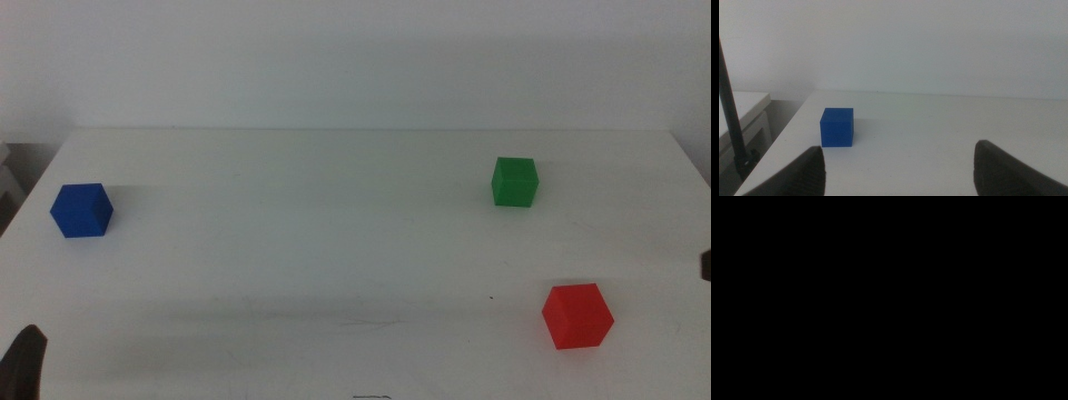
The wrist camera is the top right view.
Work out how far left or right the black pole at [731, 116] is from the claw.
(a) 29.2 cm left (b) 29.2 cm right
a

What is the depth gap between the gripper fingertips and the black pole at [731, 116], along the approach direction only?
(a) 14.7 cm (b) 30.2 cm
b

